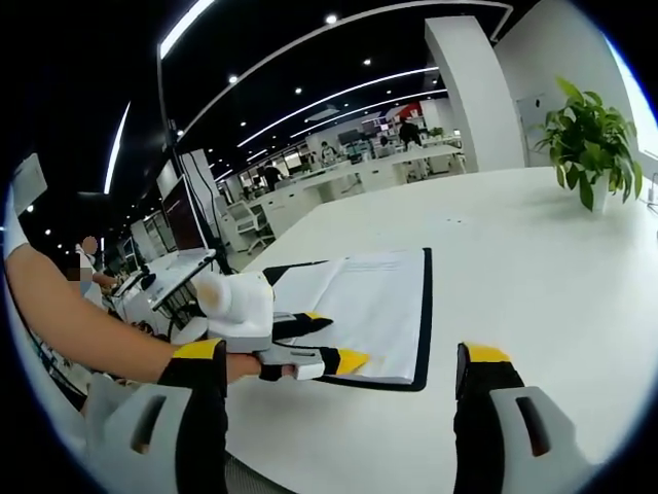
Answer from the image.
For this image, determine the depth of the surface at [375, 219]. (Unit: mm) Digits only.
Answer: 723
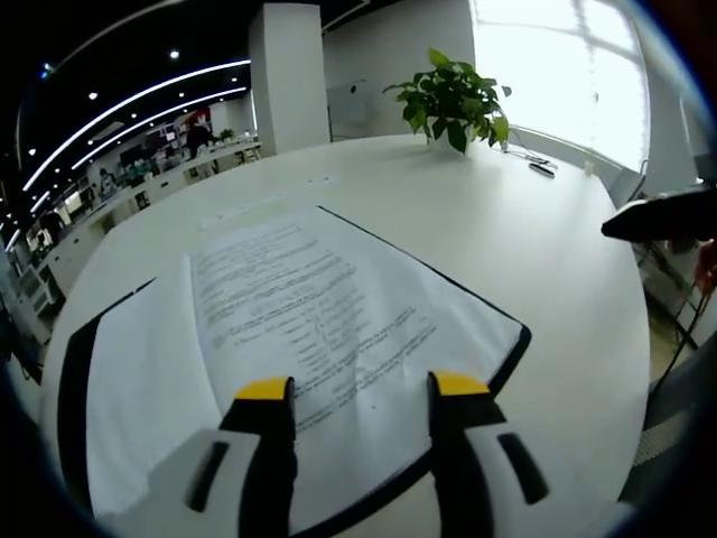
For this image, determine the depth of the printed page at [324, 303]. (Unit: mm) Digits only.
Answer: 169
